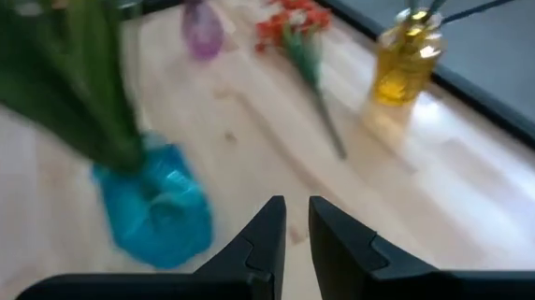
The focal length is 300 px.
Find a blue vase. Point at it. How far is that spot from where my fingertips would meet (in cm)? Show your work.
Where the fingertips would meet: pixel (303, 210), depth ≈ 10.9 cm
Blue vase: pixel (158, 212), depth ≈ 20.2 cm
Ahead = object depth - fingertip depth = 20.2 - 10.9 = 9.3 cm
Right of the fingertips ≈ -8.7 cm
Down from the fingertips ≈ 1.7 cm
Distance = √(ahead² + right² + down²) = √(9.3² + (-8.7)² + 1.7²) = 12.8 cm
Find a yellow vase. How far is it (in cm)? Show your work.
Location: (412, 45)
Opposite edges: (404, 104), (414, 14)
Apparent span = √((414 - 404)² + (104 - 14)²) = 91 px
True span ≈ 10.4 cm
Distance = focal length · true span / apparent span = 300 · 10.4 / 91 = 34.3 cm
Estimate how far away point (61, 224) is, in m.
0.30
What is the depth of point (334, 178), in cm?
32.2
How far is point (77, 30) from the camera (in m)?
0.13
